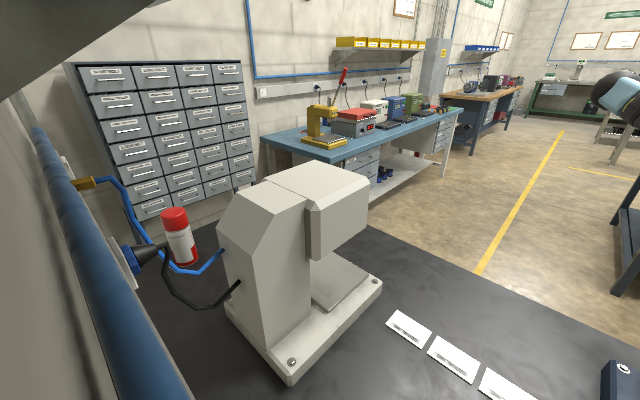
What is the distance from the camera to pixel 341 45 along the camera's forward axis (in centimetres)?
225.7

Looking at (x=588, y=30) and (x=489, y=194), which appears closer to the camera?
(x=489, y=194)

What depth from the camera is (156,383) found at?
115mm

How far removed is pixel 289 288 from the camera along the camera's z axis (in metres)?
0.50

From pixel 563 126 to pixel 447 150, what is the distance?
193.80 inches

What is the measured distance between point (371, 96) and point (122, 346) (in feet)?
10.51

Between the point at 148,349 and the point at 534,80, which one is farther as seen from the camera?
the point at 534,80

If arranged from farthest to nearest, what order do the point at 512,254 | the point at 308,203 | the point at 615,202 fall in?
1. the point at 615,202
2. the point at 512,254
3. the point at 308,203

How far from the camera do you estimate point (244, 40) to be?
5.807 ft

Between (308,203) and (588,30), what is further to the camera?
(588,30)

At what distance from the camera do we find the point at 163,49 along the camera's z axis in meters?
1.47

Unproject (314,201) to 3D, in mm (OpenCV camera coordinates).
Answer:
(-9, 3, 446)

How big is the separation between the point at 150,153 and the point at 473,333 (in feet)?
4.68

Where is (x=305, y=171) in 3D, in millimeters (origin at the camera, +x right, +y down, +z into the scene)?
(-31, -60, 562)

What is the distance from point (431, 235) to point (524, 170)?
2.45 meters

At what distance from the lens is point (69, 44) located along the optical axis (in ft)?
1.30

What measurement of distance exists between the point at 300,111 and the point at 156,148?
132.4 cm

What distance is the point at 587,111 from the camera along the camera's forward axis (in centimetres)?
630.2

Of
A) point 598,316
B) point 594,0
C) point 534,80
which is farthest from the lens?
point 534,80

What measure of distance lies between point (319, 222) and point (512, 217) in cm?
298.2

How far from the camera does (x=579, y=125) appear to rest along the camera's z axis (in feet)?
20.27

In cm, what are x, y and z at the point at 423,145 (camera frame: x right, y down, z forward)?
(117.6, -61.9, 301.4)

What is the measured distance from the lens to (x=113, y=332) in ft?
0.45
